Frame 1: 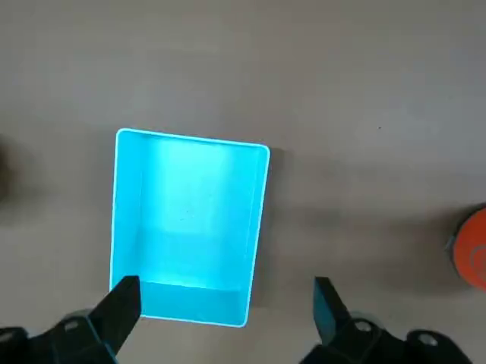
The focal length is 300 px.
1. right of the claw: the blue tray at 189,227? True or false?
false
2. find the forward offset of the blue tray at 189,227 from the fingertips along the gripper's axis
approx. 42.2 centimeters
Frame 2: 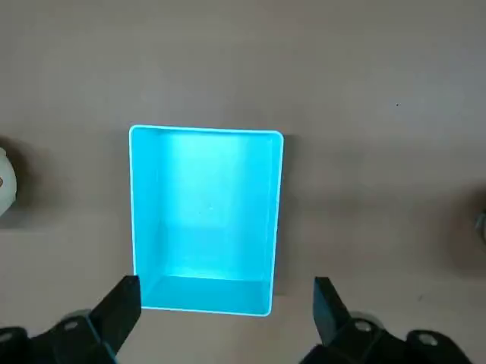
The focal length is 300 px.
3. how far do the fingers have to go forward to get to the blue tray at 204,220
approx. 42.6 centimeters
